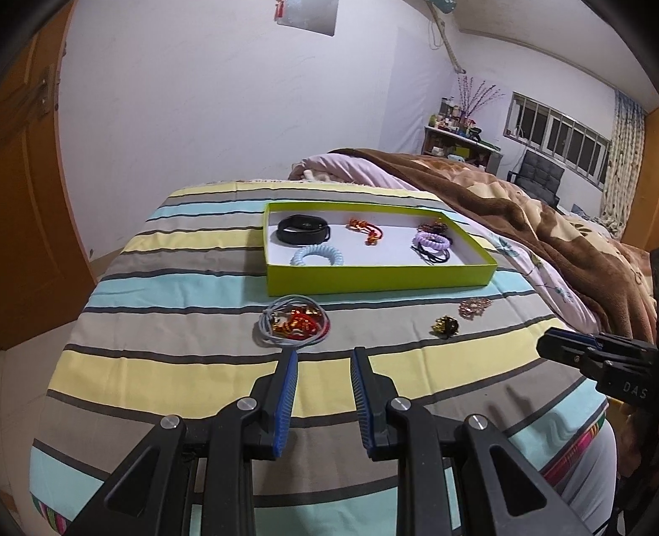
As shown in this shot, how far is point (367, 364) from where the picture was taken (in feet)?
0.327

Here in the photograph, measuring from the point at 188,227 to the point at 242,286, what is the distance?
161mm

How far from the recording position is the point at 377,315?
230mm

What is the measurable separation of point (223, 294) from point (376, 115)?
1.941 m

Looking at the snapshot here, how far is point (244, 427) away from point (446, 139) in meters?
2.826

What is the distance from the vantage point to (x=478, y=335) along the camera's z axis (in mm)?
222

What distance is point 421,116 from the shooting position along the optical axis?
6.710ft

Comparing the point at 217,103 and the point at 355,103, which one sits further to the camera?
the point at 355,103

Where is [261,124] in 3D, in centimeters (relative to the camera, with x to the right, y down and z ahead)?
(-36.2, -78.3, 120.9)

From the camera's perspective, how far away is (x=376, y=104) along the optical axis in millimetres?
1635

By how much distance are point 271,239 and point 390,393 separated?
261mm

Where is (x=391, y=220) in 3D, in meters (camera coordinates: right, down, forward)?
(0.095, -0.074, 0.384)

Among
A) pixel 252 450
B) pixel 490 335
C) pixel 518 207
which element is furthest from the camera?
pixel 518 207

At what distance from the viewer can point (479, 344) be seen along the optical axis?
8.36 inches

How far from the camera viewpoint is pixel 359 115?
159.4 cm

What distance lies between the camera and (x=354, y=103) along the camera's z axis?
150.9 centimetres

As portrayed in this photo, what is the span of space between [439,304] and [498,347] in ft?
0.263

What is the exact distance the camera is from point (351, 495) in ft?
0.336

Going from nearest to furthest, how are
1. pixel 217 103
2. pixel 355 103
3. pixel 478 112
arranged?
pixel 217 103 → pixel 355 103 → pixel 478 112

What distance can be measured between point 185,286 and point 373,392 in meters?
0.215

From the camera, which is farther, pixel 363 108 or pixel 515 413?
pixel 363 108

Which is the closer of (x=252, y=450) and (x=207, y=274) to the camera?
(x=252, y=450)

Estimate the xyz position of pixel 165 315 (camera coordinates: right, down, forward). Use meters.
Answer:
(-0.146, 0.040, 0.194)
